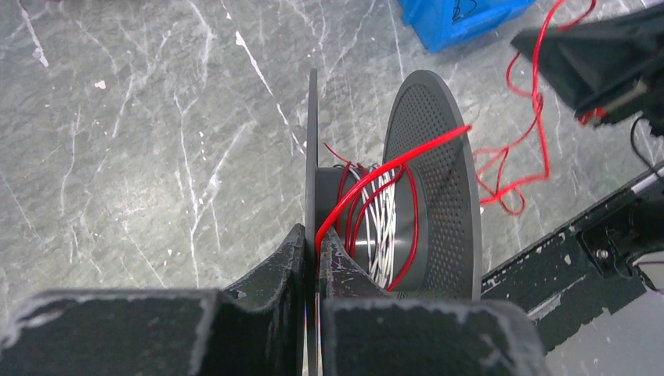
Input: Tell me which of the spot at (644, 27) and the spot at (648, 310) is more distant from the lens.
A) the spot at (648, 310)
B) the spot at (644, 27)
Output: A
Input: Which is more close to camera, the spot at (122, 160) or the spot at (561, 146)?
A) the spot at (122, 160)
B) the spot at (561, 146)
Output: A
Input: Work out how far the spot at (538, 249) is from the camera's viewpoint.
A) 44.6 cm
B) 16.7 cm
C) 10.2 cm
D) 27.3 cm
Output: A
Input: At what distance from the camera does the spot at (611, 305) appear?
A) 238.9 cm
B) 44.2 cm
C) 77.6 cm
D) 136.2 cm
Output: B
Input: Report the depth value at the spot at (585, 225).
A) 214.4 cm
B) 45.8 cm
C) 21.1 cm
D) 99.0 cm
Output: B
